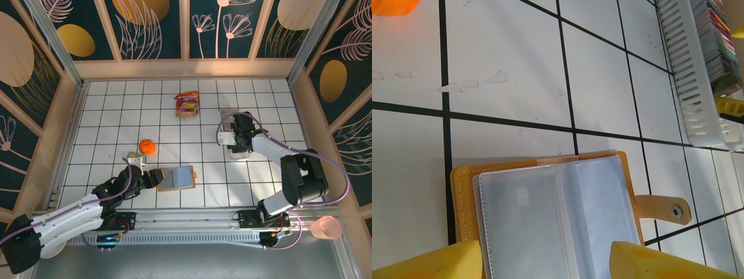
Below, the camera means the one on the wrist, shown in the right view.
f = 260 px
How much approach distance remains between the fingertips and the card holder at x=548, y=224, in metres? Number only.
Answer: 0.06
